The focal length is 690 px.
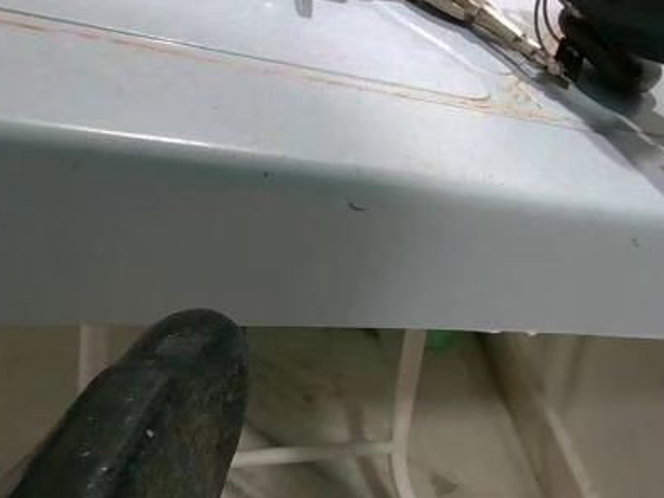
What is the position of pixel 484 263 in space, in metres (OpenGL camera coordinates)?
(0.033, -0.003, -0.144)

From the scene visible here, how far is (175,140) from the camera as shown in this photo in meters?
0.114

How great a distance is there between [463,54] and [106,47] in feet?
0.291

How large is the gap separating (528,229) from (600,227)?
18 millimetres

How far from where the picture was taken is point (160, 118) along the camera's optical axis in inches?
4.64

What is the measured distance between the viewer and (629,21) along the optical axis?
172mm

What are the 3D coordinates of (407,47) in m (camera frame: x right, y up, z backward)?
(0.019, 0.049, -0.171)

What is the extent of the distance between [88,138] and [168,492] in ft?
0.196

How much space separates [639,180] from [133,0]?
0.116 m

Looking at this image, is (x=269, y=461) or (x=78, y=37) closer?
(x=78, y=37)

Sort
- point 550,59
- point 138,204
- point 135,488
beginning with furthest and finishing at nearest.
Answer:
1. point 550,59
2. point 138,204
3. point 135,488

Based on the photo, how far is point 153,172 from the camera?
0.114 meters

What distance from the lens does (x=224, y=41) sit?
0.477 ft

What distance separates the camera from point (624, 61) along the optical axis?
0.602 feet

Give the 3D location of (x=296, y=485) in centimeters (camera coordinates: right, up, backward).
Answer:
(-4.4, -30.2, -87.1)

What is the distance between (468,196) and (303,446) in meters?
0.821

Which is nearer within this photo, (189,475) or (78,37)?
(189,475)

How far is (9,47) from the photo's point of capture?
0.396ft

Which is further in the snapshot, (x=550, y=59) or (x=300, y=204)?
(x=550, y=59)

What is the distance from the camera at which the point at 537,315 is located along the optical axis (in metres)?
0.157

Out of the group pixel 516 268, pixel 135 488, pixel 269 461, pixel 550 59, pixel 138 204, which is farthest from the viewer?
pixel 269 461

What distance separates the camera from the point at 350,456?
35.57 inches

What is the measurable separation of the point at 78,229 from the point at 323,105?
0.051m
